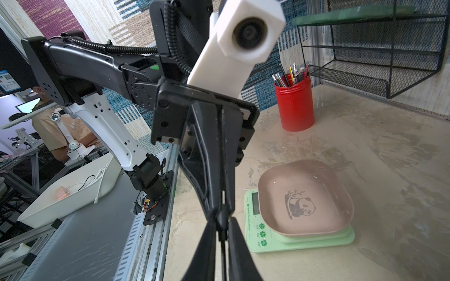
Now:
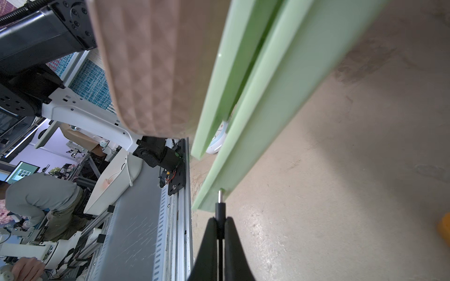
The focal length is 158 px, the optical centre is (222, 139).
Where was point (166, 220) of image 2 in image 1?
[133, 252]
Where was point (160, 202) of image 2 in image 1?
[131, 231]
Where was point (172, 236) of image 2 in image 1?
[138, 272]
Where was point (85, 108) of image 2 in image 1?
[108, 119]
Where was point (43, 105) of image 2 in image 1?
[75, 104]
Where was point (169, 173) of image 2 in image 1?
[148, 201]
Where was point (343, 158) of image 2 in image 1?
[314, 229]
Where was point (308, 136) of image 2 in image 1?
[289, 204]
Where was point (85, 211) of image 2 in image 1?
[19, 219]
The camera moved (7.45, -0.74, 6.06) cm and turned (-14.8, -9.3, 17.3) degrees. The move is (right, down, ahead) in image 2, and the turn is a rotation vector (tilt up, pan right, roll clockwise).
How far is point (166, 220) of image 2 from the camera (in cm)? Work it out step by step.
Match in image 1: (133, 252)
Lens distortion: small, but non-square pixels can throw off triangulation
Depth by eye ≈ 44.2 cm
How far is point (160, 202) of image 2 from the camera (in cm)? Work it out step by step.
Match in image 1: (131, 231)
Lens distortion: small, but non-square pixels can throw off triangulation
Depth by eye ≈ 50.3 cm
